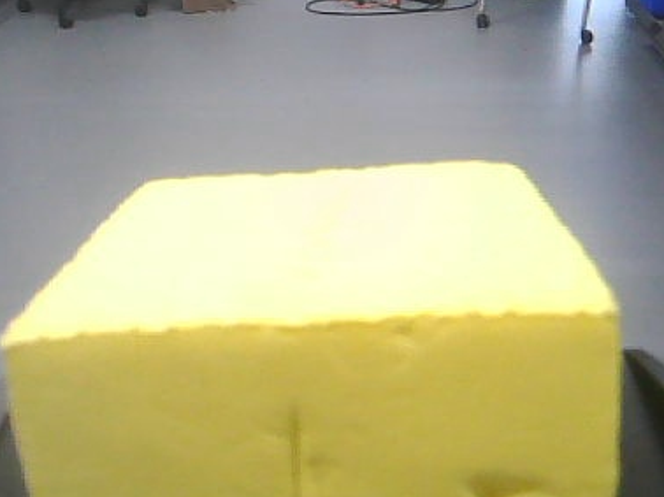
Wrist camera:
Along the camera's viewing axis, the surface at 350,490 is 0.081 m out.
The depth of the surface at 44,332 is 0.077 m.
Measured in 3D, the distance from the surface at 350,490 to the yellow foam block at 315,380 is 0.012 m.
